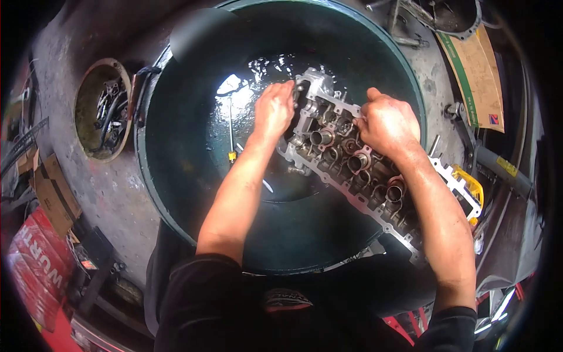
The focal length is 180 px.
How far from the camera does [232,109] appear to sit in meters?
0.46

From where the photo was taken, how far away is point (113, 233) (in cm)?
64.5

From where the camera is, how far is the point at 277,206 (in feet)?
1.99

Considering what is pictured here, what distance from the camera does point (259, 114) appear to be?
35.6cm

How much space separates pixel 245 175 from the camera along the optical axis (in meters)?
0.32

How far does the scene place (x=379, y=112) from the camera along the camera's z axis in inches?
8.69

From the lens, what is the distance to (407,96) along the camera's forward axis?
262 millimetres

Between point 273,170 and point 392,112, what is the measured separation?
0.39 meters

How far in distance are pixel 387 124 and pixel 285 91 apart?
20.2 centimetres

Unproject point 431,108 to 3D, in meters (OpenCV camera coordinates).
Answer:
(0.663, -0.310, 0.485)

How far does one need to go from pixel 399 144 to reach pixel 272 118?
0.23m

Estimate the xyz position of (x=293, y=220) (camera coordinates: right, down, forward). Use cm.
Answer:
(5.8, 11.4, 52.4)

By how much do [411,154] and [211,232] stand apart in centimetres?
33.0

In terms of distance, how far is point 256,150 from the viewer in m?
0.33

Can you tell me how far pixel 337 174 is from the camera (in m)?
0.38

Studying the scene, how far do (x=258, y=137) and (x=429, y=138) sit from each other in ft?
2.48

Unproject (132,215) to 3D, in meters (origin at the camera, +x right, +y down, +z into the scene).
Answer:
(-0.637, 0.152, 0.619)
